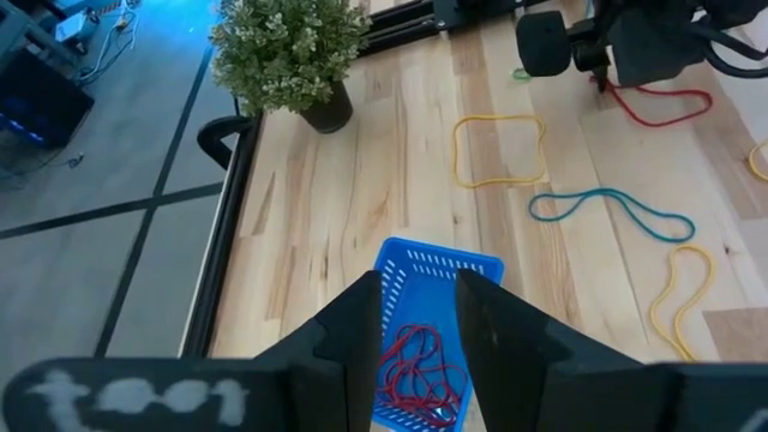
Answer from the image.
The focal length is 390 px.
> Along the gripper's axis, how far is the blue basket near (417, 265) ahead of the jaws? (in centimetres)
Approx. 25.5 cm
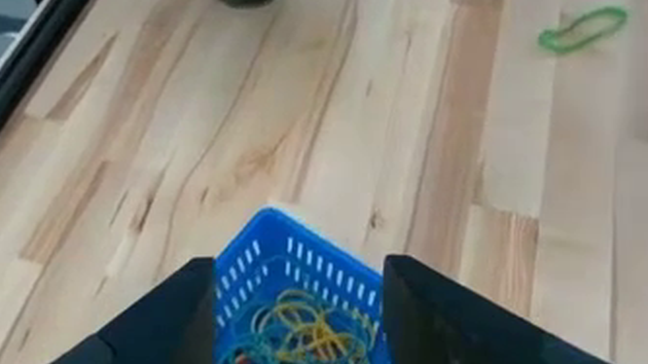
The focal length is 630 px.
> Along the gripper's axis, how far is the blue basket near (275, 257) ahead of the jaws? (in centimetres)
Approx. 24.8 cm
